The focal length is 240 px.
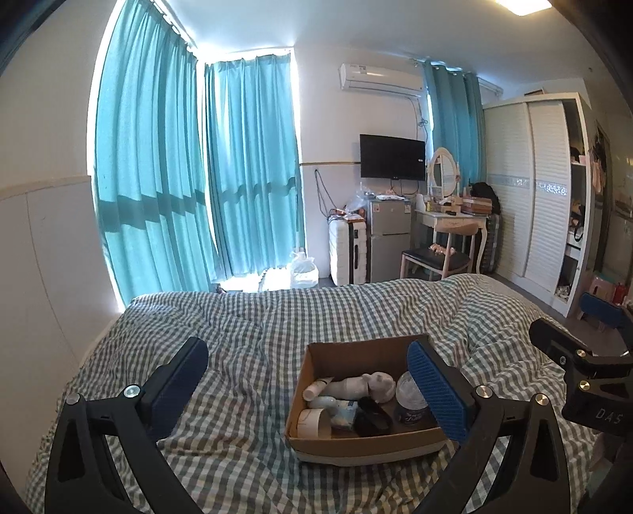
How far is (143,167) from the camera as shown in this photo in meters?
1.040

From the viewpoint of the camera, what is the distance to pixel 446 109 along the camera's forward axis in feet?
6.415

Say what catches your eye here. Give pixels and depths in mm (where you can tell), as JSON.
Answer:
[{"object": "shallow cardboard box", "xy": [316, 355], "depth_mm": 414}, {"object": "white figurine", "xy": [382, 385], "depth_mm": 360}, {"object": "clear-lidded jar", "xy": [410, 394]}, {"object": "white wardrobe", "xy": [530, 186]}, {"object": "small fridge", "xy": [390, 237], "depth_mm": 2065}, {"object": "chair", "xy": [448, 237]}]

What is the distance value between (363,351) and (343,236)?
1.684 m

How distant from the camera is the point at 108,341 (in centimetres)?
52.1

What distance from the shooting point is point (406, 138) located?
2.097 m

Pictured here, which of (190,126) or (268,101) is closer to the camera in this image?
(190,126)

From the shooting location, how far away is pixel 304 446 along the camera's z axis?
246 mm

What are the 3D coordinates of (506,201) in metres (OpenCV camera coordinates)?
(2.262, -0.785, 1.982)

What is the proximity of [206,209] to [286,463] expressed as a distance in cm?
225.4

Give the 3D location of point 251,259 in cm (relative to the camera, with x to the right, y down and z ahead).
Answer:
(-59.6, -12.2, 253.1)

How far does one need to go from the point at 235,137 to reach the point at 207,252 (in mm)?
1174

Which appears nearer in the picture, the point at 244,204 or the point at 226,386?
the point at 226,386

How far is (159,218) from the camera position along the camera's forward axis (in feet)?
4.106

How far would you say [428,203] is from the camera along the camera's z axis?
2.128m

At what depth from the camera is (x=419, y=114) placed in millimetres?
2026

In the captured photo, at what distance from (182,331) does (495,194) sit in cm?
318.7

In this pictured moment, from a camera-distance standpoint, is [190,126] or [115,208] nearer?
[115,208]
